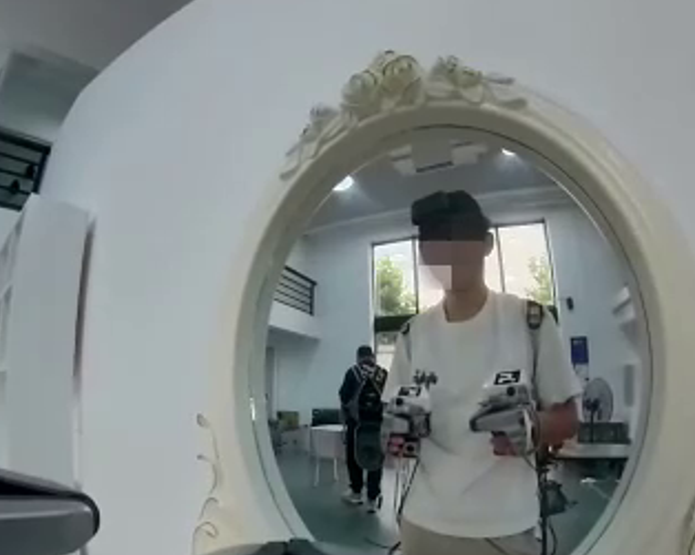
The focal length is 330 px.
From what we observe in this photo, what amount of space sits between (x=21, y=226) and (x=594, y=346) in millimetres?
1598

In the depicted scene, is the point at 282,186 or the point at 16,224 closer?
the point at 282,186

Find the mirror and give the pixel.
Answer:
[465,405]

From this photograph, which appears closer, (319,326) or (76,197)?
(319,326)

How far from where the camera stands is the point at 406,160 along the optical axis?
1.401 feet

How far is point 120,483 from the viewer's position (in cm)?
61.8

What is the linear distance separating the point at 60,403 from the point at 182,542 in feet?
2.790

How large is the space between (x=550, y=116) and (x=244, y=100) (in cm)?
56.0

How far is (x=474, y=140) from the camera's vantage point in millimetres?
392

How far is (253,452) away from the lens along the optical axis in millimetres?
389

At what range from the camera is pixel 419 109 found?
398mm

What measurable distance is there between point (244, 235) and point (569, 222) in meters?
0.395

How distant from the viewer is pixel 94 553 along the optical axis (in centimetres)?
66.8

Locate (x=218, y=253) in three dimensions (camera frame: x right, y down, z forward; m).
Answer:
(-0.224, -0.050, 0.572)

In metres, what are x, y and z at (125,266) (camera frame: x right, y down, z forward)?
(-0.617, -0.062, 0.834)

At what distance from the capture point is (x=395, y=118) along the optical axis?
414mm

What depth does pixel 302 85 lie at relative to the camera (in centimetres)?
56.6

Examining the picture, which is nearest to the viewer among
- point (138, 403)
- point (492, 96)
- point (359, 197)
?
point (492, 96)
